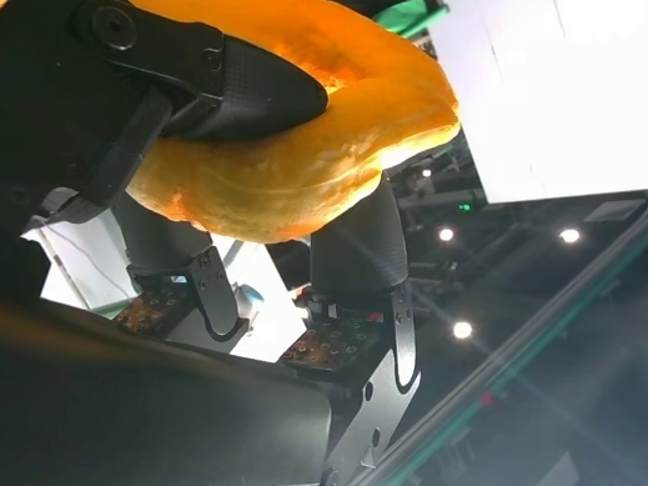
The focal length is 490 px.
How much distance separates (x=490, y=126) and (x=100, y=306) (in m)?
2.121

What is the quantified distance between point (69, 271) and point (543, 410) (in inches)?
114.46

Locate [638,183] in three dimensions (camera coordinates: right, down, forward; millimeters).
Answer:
(1439, -274, 2184)

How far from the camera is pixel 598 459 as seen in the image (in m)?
2.719

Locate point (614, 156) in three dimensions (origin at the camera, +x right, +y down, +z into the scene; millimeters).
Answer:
(1341, -397, 2210)

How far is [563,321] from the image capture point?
357.0 centimetres

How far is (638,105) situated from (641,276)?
7.126ft

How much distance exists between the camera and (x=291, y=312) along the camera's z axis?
2.177 metres

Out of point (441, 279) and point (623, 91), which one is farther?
point (441, 279)

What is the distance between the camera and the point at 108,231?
65.74 inches

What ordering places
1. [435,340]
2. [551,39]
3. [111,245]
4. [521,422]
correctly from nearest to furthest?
[111,245], [551,39], [521,422], [435,340]

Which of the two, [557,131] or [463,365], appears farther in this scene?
[463,365]

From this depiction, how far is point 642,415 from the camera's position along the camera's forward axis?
2.811 metres

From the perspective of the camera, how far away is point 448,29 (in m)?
2.568

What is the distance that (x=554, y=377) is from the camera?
129.08 inches

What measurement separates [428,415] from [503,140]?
1920 millimetres

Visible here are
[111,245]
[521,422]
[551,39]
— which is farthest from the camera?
[521,422]

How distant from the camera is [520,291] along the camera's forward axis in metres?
4.248

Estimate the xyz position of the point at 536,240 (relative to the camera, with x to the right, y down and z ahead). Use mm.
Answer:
(2092, -24, 4737)

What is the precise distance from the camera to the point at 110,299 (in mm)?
1836

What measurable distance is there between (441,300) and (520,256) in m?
0.868

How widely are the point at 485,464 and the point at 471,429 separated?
276 millimetres

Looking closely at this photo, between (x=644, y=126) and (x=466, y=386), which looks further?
(x=466, y=386)
